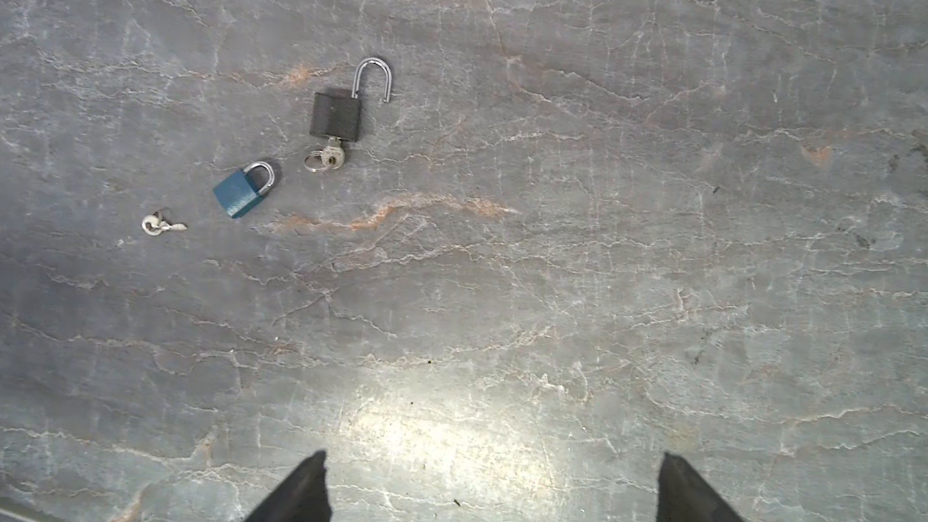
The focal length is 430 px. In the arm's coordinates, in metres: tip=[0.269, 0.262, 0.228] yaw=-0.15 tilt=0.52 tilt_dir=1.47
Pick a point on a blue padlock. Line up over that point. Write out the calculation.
Blue padlock: pixel (239, 196)
Where the gripper would land: (496, 325)
Offset right in the picture ~ -0.183 m
Offset up in the picture ~ 0.087 m
Picture right, in the arm's axes = (cos(yaw), sin(yaw)) = (cos(-0.15), sin(-0.15)) = (0.989, -0.149)
Picture up, in the arm's axes = (-sin(yaw), cos(yaw)) = (0.149, 0.989)
Move = offset right * picture right + offset up * picture up = -0.183 * (0.989, -0.149) + 0.087 * (0.149, 0.989) = (-0.168, 0.113) m
New position = tip + move = (0.269, 0.262) + (-0.168, 0.113) = (0.101, 0.375) m
Distance to move = sqrt((-0.168)**2 + 0.113**2) = 0.202 m
Lined up before moving (within 0.02 m)? 0.202 >= 0.02, so no
